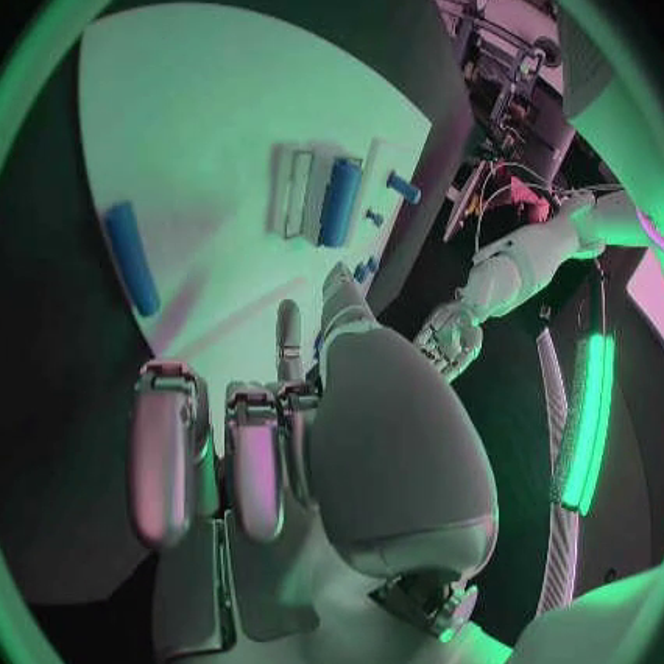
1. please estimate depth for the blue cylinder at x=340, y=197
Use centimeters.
14.5 cm
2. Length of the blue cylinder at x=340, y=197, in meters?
0.059 m
